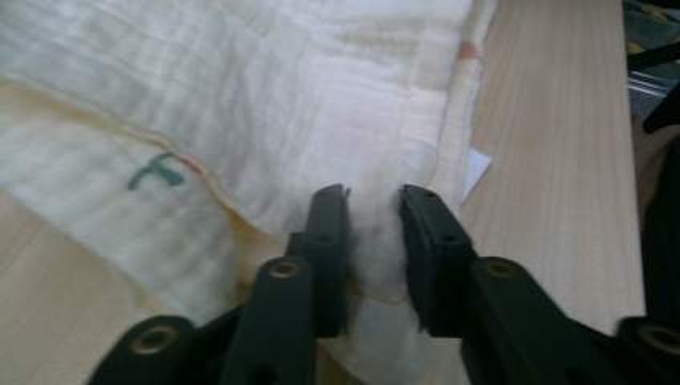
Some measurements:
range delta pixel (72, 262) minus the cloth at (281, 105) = -32 millimetres.
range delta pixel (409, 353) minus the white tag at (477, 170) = -46 millimetres.
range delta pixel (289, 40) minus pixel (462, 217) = 29 millimetres.
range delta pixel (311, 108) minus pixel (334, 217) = 36 millimetres.
